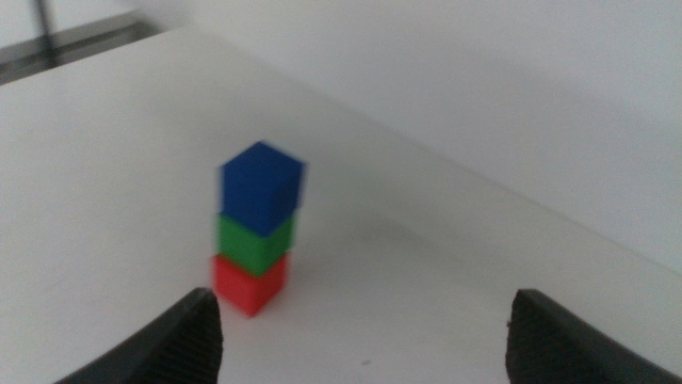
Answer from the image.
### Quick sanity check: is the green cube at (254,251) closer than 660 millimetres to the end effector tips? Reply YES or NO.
YES

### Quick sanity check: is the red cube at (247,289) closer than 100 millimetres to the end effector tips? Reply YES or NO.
NO

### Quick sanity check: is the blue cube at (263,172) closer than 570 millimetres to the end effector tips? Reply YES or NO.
YES

